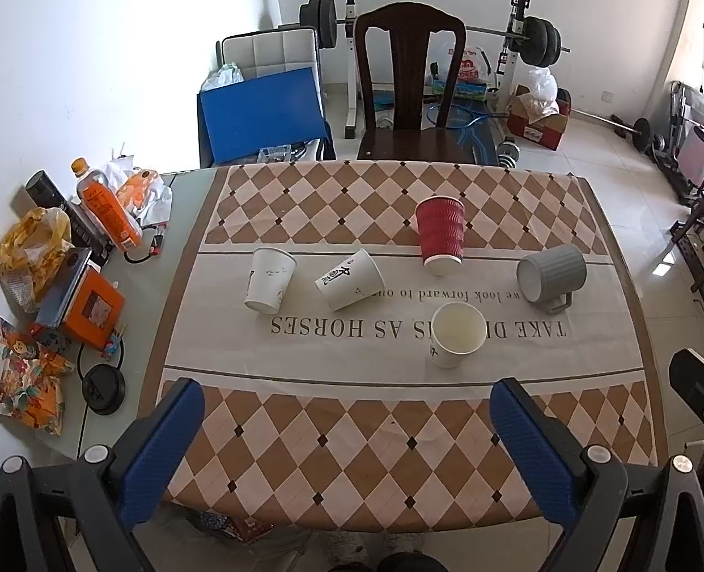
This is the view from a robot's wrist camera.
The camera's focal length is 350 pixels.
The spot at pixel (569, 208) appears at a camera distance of 659 mm.
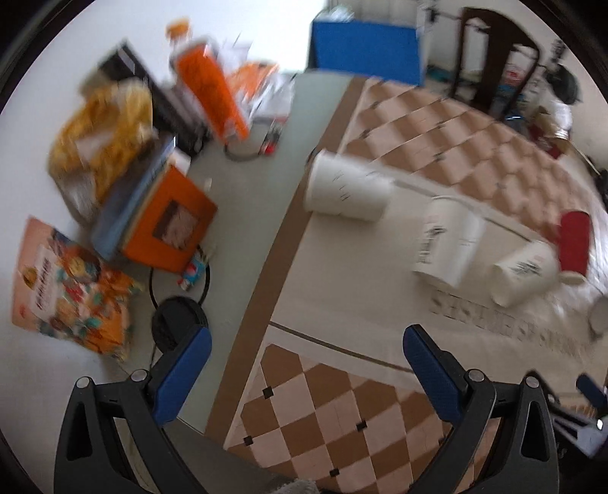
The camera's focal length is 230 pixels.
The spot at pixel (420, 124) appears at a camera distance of 321 mm.
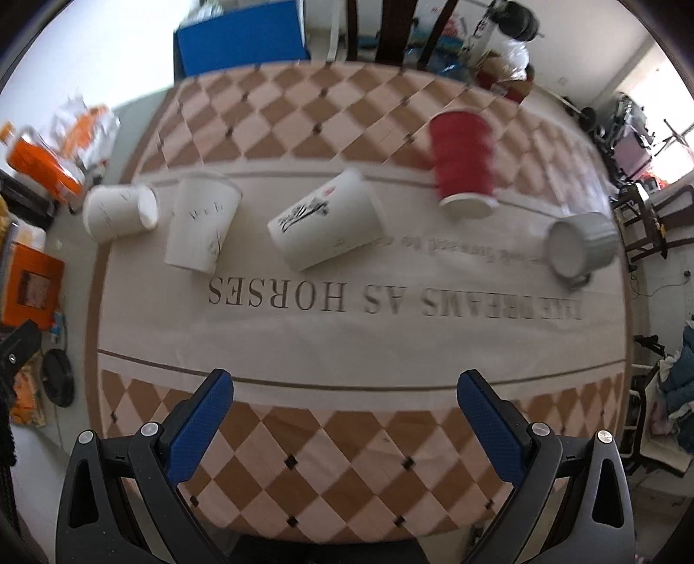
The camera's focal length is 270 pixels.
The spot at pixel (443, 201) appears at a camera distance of 254 mm.
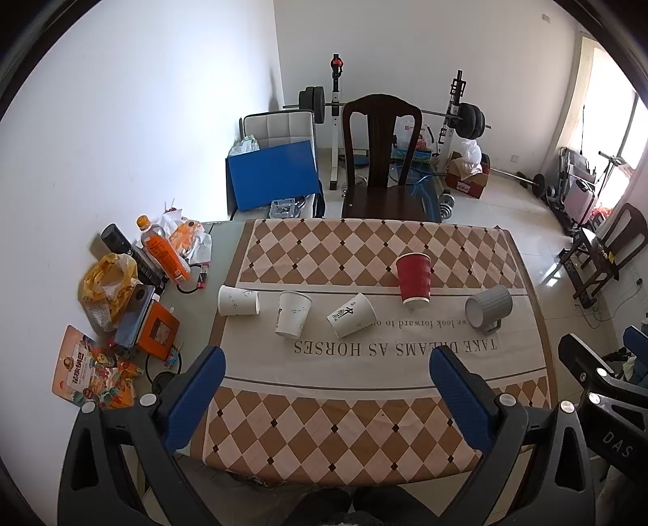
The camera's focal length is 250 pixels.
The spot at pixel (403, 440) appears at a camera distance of 400 mm.
